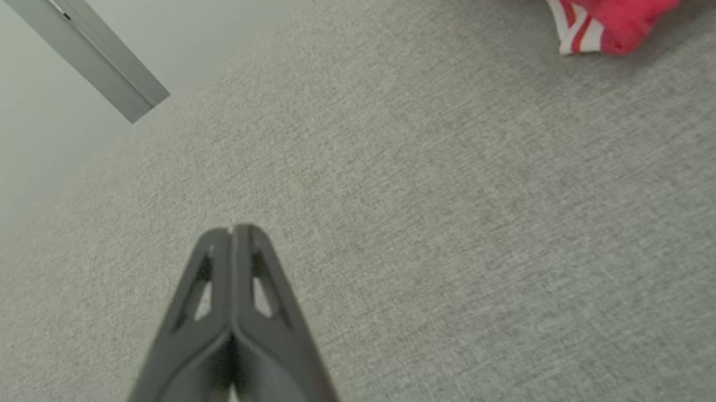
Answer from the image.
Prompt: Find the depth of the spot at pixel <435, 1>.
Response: 0.305 m

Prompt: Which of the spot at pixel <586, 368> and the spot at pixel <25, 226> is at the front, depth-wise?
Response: the spot at pixel <586, 368>

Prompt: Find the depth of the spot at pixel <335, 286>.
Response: 0.218 m

